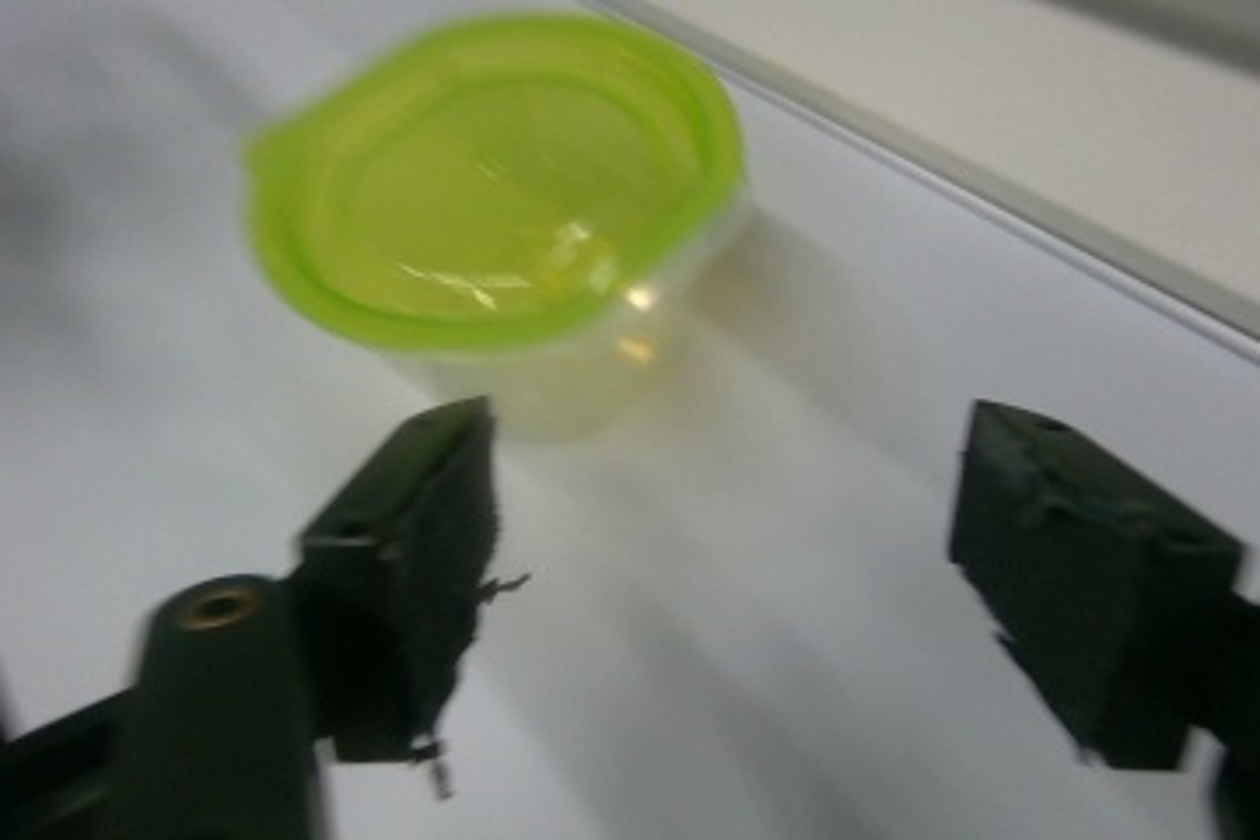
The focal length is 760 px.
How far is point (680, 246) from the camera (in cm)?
14.5
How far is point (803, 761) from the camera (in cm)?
15.0
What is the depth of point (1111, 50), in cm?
23.0
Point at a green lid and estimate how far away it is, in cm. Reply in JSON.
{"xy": [509, 169], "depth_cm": 18.0}
